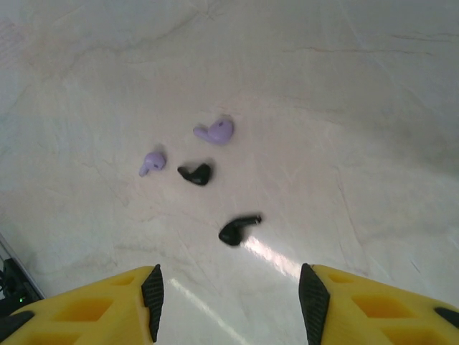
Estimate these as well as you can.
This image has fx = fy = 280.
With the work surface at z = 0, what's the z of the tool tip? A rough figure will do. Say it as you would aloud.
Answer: eighty-six millimetres
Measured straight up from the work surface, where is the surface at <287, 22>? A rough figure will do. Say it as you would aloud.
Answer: zero millimetres
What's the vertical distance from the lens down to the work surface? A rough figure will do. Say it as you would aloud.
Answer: one hundred fifty-eight millimetres
